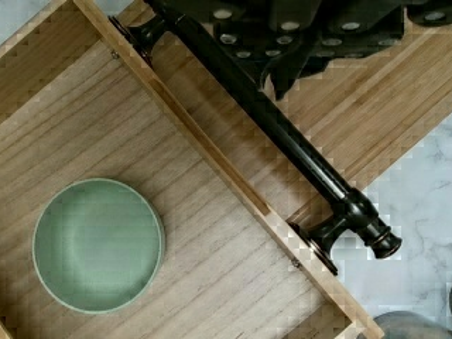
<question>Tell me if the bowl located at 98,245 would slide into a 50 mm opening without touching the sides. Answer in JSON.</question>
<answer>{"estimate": false}</answer>
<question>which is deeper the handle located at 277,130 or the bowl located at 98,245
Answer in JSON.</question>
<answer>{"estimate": "bowl"}</answer>
